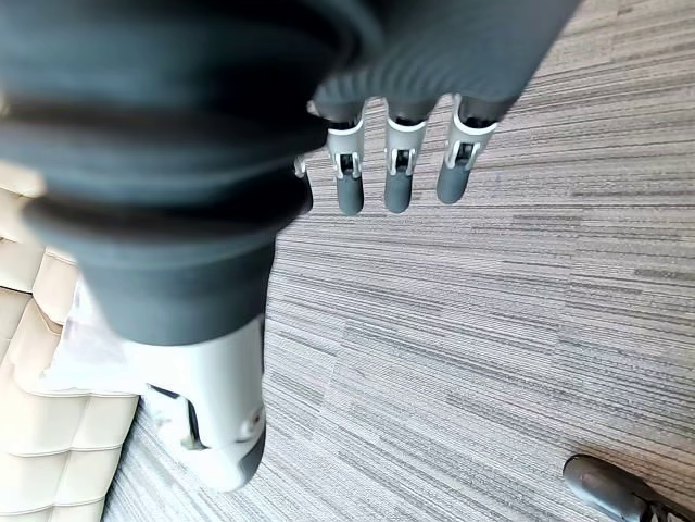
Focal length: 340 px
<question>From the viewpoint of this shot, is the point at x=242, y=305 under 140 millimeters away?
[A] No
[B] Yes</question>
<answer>B</answer>
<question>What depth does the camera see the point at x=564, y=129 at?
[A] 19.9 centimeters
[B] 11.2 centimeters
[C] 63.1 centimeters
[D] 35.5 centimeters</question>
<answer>C</answer>
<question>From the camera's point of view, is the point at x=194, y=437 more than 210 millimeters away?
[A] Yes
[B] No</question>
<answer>B</answer>
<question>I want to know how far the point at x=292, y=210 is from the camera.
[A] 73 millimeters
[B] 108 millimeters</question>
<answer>A</answer>
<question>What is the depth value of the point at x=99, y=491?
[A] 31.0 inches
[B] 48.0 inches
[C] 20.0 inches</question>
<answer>B</answer>
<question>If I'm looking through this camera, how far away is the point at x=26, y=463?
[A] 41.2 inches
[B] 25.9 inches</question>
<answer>A</answer>
